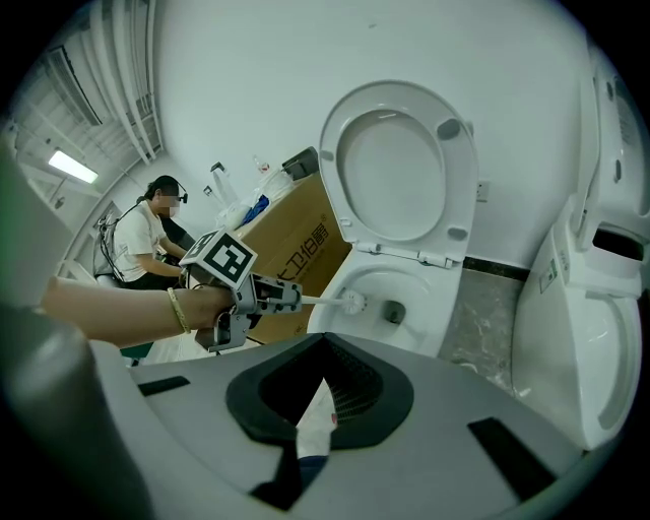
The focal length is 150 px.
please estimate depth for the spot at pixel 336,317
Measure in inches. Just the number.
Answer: 19.1
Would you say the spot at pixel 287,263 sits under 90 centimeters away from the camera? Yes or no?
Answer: Yes
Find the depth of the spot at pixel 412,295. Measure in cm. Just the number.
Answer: 45.1
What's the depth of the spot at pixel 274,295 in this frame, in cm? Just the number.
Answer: 24.5
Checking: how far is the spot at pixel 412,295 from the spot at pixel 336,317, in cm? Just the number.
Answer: 25.8
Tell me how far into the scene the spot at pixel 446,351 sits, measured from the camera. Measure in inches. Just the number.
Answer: 18.9
